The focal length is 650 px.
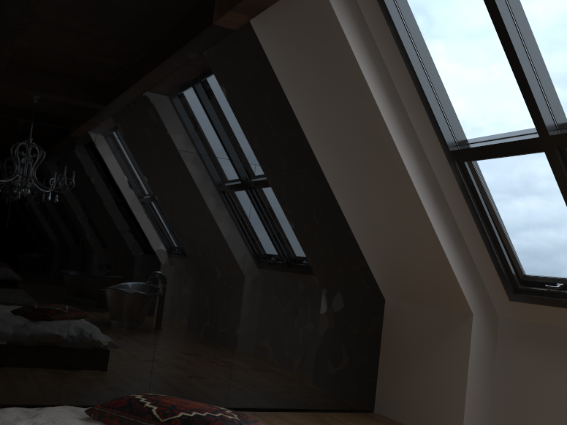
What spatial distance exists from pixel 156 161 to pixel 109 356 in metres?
1.52

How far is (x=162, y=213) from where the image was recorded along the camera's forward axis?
4.98 m

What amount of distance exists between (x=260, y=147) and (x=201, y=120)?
0.56m

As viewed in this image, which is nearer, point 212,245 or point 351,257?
point 212,245

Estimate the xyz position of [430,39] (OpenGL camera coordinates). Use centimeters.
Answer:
(96, 113, -427)

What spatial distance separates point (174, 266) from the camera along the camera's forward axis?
197 inches

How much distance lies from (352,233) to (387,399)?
58.3 inches

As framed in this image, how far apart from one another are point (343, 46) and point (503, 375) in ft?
8.97

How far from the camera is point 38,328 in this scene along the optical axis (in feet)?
14.9

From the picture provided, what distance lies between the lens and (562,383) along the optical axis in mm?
4524

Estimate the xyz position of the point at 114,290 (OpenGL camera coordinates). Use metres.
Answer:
(-1.26, -0.58, -4.79)

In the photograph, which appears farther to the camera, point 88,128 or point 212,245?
point 212,245

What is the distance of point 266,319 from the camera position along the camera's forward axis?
5.37 m

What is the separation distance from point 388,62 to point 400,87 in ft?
0.64

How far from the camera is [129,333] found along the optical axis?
15.9ft

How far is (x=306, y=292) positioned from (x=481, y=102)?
222 cm

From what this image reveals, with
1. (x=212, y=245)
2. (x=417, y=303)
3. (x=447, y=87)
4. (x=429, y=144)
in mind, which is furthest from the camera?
(x=417, y=303)

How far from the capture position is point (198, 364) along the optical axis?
16.7 feet

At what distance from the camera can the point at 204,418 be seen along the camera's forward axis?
107 inches

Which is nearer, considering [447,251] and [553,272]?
[553,272]

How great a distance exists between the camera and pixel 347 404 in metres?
5.73

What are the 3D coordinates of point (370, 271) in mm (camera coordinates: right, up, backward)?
(777, -529, -5870)

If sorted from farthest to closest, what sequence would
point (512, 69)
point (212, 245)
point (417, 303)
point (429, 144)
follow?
point (417, 303) > point (212, 245) > point (429, 144) > point (512, 69)
